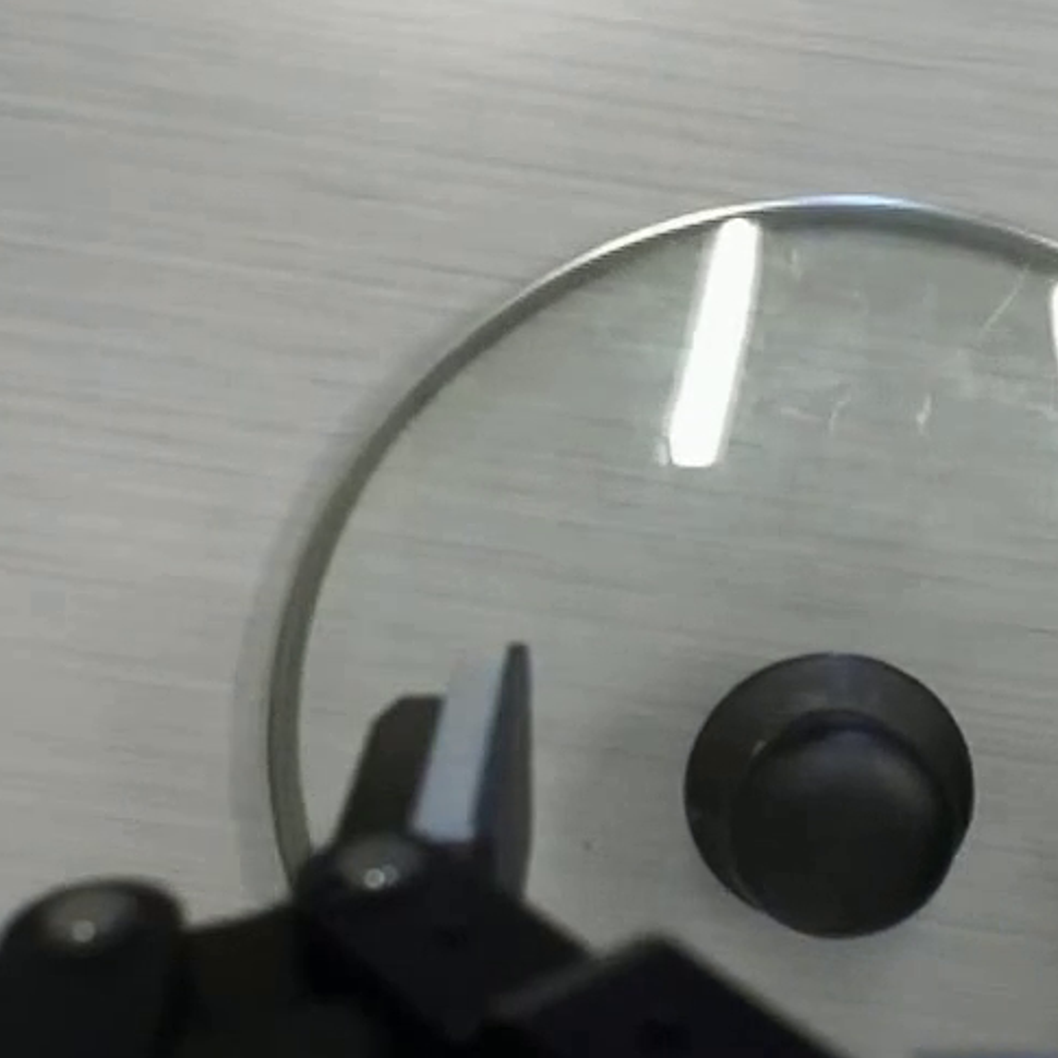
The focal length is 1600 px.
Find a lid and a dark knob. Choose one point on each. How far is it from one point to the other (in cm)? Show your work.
Lid: at (878, 505), depth ≈ 35.8 cm
Dark knob: at (827, 760), depth ≈ 30.9 cm
Offset in the image plane ≈ 5.3 cm
Depth offset = 35.8 - 30.9 = 4.9 cm
Straight-line distance = √(offset in the image plane² + depth offset²) = √(5.3² + 4.9²) = 7.2 cm
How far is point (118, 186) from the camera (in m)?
0.35
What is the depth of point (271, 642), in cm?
36.8
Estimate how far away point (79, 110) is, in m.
0.35
